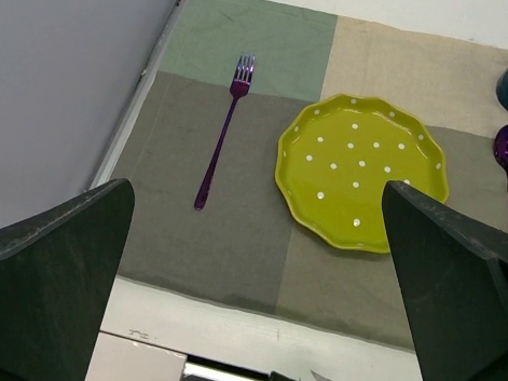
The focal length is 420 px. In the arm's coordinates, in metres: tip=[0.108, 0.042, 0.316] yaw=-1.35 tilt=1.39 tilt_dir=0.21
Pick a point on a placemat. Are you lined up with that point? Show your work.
Placemat: at (241, 255)
Spot straight below the gripper: (258, 304)
Error right in the image: about -0.020 m
Error up in the image: about 0.049 m
Image right, in the arm's axes = (cos(yaw), sin(yaw)) = (cos(-1.35), sin(-1.35)) = (0.219, -0.976)
Image up, in the arm's axes = (-sin(yaw), cos(yaw)) = (0.976, 0.219)
Move = error right * image right + error up * image up = -0.020 * (0.219, -0.976) + 0.049 * (0.976, 0.219) = (0.043, 0.030) m
New position = tip + move = (0.108, 0.042) + (0.043, 0.030) = (0.151, 0.072) m
Distance to move = sqrt(0.043^2 + 0.030^2) = 0.052 m
Lined up (within 0.02 m)? 0.052 >= 0.02, so no
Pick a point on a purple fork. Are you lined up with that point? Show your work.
Purple fork: at (241, 83)
Spot straight below the gripper: (258, 304)
Error right in the image: about -0.028 m
Error up in the image: about 0.268 m
Image right, in the arm's axes = (cos(yaw), sin(yaw)) = (cos(-1.35), sin(-1.35)) = (0.219, -0.976)
Image up, in the arm's axes = (-sin(yaw), cos(yaw)) = (0.976, 0.219)
Move = error right * image right + error up * image up = -0.028 * (0.219, -0.976) + 0.268 * (0.976, 0.219) = (0.255, 0.086) m
New position = tip + move = (0.108, 0.042) + (0.255, 0.086) = (0.363, 0.128) m
Distance to move = sqrt(0.255^2 + 0.086^2) = 0.269 m
Lined up (within 0.02 m)? 0.269 >= 0.02, so no
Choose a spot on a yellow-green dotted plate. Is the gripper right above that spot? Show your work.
Yellow-green dotted plate: at (348, 145)
Spot straight below the gripper: (258, 304)
Error right in the image: about 0.103 m
Error up in the image: about 0.179 m
Image right, in the arm's axes = (cos(yaw), sin(yaw)) = (cos(-1.35), sin(-1.35)) = (0.219, -0.976)
Image up, in the arm's axes = (-sin(yaw), cos(yaw)) = (0.976, 0.219)
Move = error right * image right + error up * image up = 0.103 * (0.219, -0.976) + 0.179 * (0.976, 0.219) = (0.197, -0.061) m
New position = tip + move = (0.108, 0.042) + (0.197, -0.061) = (0.305, -0.019) m
Distance to move = sqrt(0.197^2 + (-0.061)^2) = 0.206 m
Lined up (within 0.02 m)? 0.206 >= 0.02, so no
